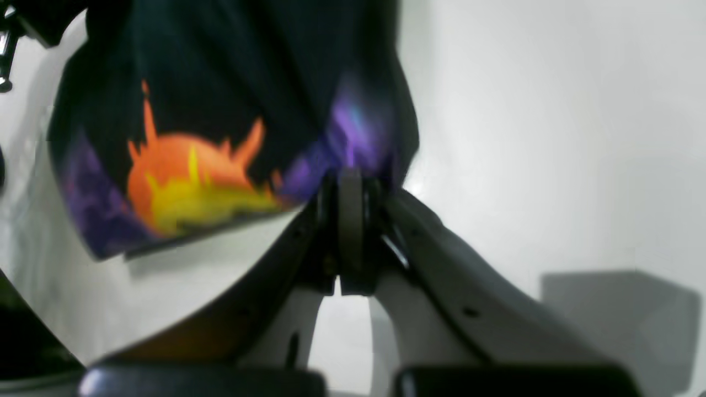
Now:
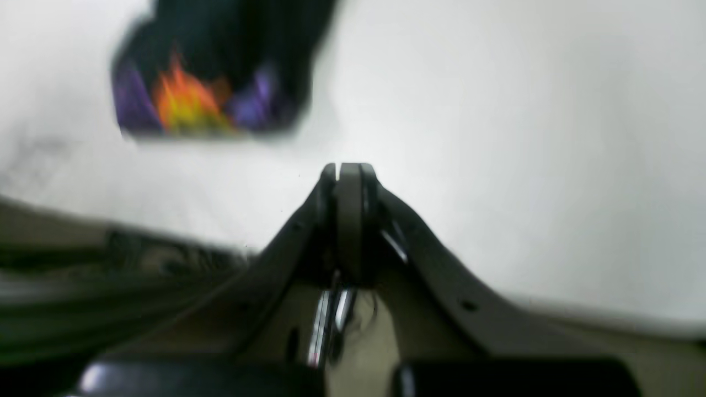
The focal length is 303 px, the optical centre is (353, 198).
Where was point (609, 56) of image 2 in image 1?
out of view
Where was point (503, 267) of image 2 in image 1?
out of view
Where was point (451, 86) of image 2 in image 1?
[582, 199]
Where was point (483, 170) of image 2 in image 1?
out of view
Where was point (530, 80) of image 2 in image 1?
out of view
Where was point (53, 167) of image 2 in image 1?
[20, 199]
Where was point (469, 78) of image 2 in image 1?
[629, 188]
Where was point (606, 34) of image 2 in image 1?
out of view
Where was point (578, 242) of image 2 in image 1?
out of view
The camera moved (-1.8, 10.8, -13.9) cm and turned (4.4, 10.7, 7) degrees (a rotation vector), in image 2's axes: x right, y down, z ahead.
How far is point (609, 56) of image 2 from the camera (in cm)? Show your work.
Same point in image 1: out of view, so can't triangulate
Depth ≈ 25.6 cm
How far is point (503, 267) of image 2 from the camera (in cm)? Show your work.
Same point in image 1: out of view, so can't triangulate
Depth ≈ 26.0 cm
